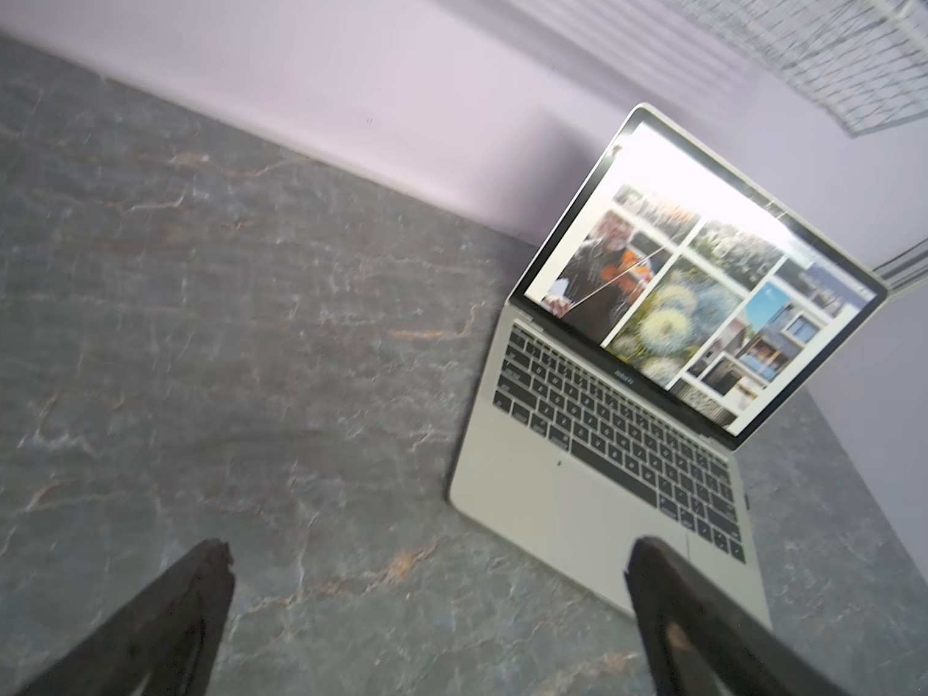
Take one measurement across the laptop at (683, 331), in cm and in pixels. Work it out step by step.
True size ≈ 36.2 cm
Edges: (591, 590), (740, 174)
Apparent size = √((740 − 591)² + (590 − 174)²) = 442 px
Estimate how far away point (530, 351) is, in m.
0.408
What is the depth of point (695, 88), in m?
0.445
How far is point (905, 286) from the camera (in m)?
0.614
